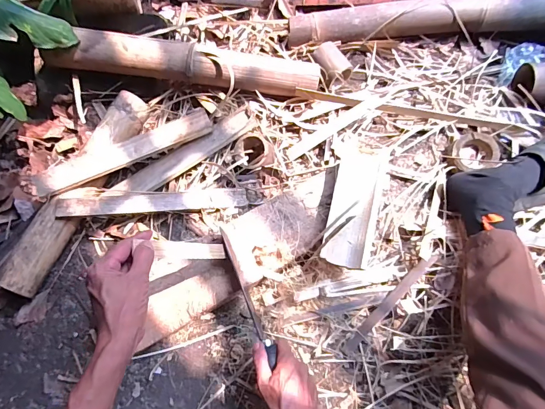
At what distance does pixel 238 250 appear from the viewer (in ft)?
2.10

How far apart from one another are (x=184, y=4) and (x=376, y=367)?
0.94 meters

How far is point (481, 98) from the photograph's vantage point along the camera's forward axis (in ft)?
2.51

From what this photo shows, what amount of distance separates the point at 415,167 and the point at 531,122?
259 mm

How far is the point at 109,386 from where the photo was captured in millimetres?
357

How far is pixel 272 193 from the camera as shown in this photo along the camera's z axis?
28.38 inches

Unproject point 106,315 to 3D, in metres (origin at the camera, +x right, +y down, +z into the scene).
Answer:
(-0.174, 0.117, 0.376)

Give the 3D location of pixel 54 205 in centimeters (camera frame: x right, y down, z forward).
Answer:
(-40.5, 0.1, 66.1)

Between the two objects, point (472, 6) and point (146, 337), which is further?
point (472, 6)

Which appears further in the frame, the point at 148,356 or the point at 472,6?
the point at 472,6

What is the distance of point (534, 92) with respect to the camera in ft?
2.36

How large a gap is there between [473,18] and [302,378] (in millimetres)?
826

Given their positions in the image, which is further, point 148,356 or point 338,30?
point 338,30

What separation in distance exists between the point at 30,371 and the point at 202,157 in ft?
1.64

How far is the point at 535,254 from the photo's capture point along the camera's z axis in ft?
2.10

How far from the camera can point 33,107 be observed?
2.751 feet

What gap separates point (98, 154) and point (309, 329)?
52.1cm

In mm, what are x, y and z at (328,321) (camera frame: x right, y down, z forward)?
(99, 207, 635)

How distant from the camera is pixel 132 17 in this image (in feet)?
2.67

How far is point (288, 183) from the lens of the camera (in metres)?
0.70

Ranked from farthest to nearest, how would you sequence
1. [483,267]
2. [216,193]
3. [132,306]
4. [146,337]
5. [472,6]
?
[472,6] > [216,193] > [146,337] > [483,267] > [132,306]

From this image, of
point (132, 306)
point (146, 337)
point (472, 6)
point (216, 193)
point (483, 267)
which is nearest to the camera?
point (132, 306)

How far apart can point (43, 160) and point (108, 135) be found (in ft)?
0.61
